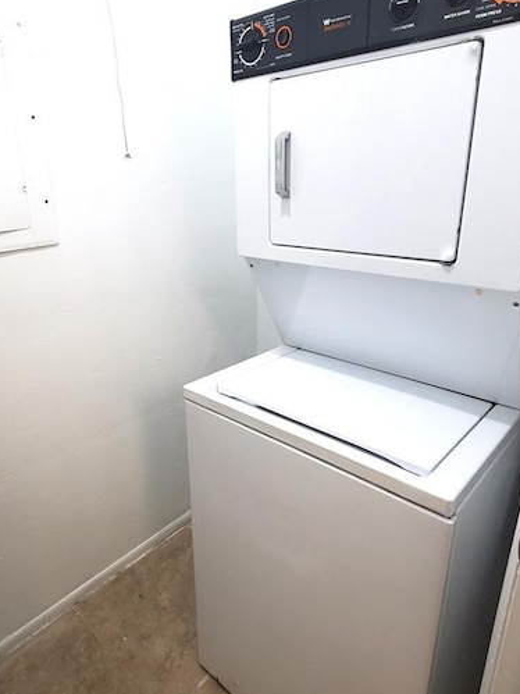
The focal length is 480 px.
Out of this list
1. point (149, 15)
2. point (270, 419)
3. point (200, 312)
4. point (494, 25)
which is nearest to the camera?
point (494, 25)

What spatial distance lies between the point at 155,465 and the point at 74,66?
139 centimetres

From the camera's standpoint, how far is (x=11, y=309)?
4.30 ft

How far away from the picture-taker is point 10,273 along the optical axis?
4.20 feet

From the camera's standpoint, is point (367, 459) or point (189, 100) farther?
point (189, 100)

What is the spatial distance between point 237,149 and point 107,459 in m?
1.14

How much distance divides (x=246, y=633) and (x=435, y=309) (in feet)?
3.15

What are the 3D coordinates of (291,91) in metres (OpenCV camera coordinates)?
(0.06, -0.56, 1.04)

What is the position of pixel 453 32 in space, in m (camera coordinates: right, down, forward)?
(0.32, -0.54, 0.84)

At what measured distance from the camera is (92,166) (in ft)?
4.58

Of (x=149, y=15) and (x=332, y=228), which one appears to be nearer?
(x=332, y=228)

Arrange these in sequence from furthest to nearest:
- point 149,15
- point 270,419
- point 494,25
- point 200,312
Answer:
point 200,312, point 149,15, point 270,419, point 494,25

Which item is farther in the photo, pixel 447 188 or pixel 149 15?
pixel 149 15

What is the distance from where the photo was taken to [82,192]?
54.8 inches

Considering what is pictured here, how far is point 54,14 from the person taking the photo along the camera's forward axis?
123 centimetres

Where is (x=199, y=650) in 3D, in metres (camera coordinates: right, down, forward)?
(-0.20, 0.93, 1.52)

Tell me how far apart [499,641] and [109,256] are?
133 cm

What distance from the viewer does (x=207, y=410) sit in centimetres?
115

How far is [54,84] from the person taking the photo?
1259 mm

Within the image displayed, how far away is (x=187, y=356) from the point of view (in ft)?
6.15

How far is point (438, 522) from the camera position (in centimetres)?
84

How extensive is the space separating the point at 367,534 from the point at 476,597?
325 mm

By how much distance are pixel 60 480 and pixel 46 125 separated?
1.09m
